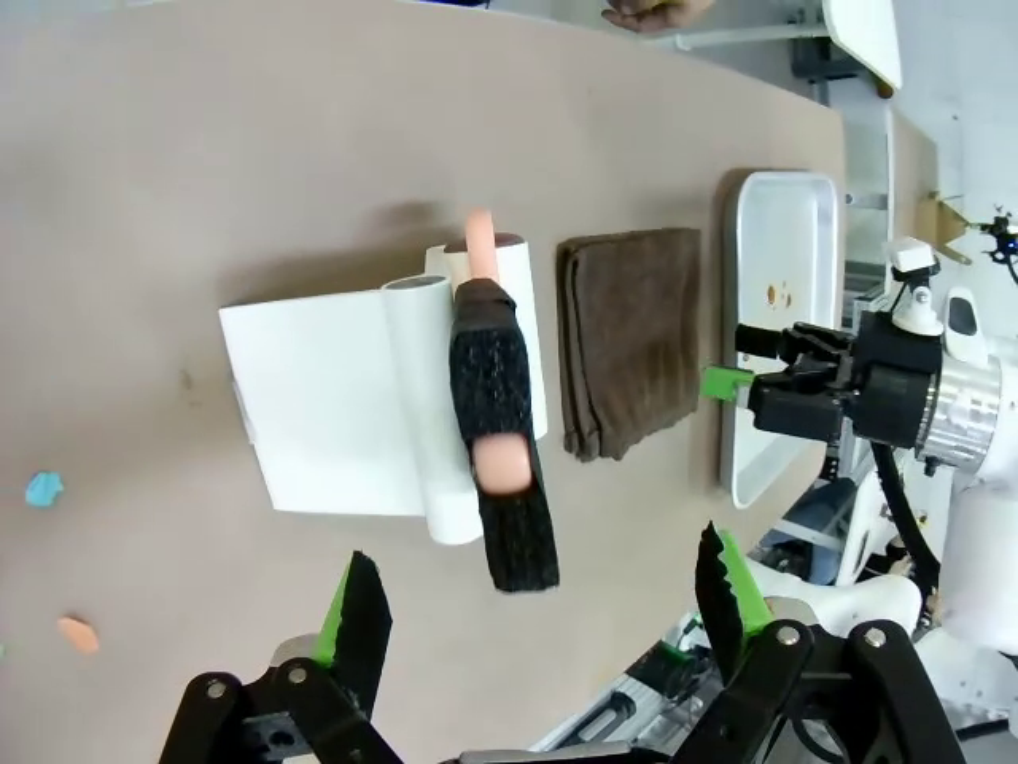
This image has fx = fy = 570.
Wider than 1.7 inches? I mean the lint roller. No.
